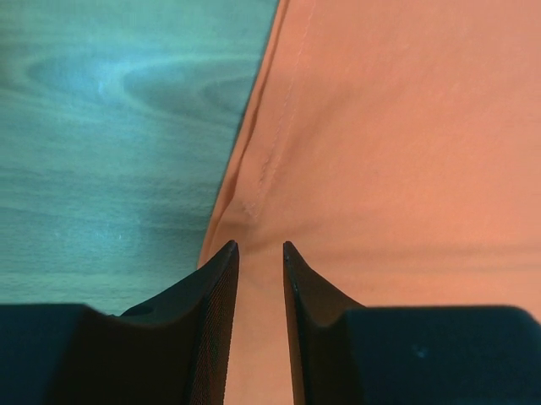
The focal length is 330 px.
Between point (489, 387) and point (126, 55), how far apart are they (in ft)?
0.51

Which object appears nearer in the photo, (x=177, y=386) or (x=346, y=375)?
(x=346, y=375)

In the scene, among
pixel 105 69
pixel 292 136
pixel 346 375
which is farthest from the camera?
pixel 292 136

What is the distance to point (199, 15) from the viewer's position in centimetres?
13.9

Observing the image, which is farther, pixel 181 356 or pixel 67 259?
pixel 67 259

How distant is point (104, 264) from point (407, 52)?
0.18 meters

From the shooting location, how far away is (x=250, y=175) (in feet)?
0.53

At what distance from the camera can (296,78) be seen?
0.506 feet

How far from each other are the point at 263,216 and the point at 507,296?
183 mm

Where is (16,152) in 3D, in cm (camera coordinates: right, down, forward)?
(-10.8, -2.3, 13.8)

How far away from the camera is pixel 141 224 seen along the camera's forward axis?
0.16 metres

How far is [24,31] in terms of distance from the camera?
5.01 inches

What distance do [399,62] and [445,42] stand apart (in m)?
0.03

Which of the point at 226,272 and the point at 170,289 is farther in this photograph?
the point at 226,272

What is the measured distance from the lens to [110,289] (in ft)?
0.53

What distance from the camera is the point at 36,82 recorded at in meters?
0.13

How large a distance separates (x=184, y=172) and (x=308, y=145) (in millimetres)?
62

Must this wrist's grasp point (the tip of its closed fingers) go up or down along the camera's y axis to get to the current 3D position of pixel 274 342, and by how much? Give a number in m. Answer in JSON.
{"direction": "down", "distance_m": 0.061}

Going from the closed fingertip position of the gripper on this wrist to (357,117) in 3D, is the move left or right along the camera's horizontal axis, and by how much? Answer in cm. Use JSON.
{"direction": "right", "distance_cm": 4.9}

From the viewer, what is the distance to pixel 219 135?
6.07 inches

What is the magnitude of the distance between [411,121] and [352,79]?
1.57 inches

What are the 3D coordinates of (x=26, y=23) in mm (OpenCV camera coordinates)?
(-95, -71, 127)

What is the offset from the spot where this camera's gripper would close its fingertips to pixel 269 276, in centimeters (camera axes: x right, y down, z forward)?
(0.4, 1.9, 3.2)

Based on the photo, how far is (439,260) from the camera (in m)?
0.20

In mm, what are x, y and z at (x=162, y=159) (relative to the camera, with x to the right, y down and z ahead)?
(-50, -21, 152)

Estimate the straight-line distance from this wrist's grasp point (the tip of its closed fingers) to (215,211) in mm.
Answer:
31

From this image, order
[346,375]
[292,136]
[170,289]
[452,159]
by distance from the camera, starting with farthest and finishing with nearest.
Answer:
[452,159] → [292,136] → [170,289] → [346,375]
